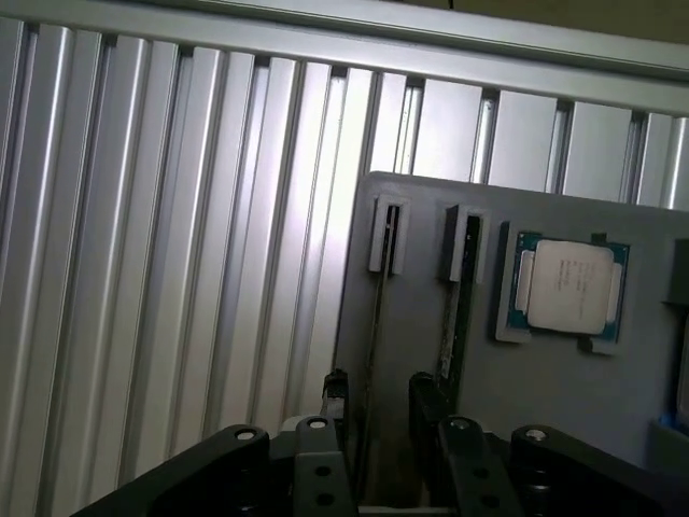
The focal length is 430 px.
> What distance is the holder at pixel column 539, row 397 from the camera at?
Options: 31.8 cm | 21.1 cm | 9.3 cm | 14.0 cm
21.1 cm
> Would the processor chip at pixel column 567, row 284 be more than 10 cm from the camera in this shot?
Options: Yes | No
Yes
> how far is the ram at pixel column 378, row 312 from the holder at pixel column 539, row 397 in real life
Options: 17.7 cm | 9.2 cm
9.2 cm
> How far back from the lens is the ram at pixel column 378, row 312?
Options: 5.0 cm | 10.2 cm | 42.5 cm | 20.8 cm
20.8 cm
